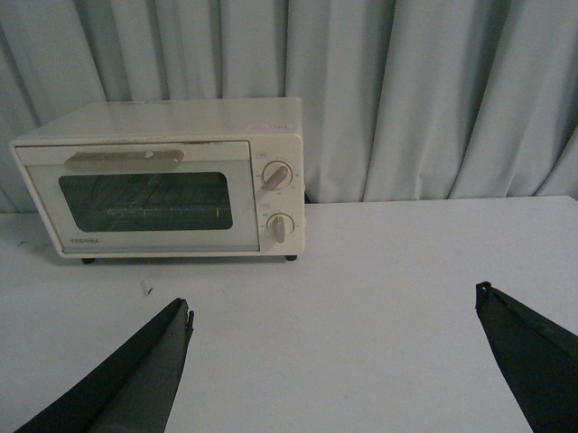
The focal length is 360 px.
The spot at pixel (454, 233) is how far from the camera? No need to be exact. -> Approximately 61 cm.
Find the depth of the spot at pixel (385, 274). No need to be exact. -> Approximately 51 cm.
Calculate the distance from the spot at pixel (385, 274) to the spot at pixel (454, 233). No need to be exact. -> Approximately 18 cm.
Please tell me the depth of the spot at pixel (201, 147) as seen from the camera. No need to be exact. -> Approximately 41 cm.
How far into the scene is the spot at pixel (72, 350), counting from the camera? No need to be exact. -> Approximately 41 cm.
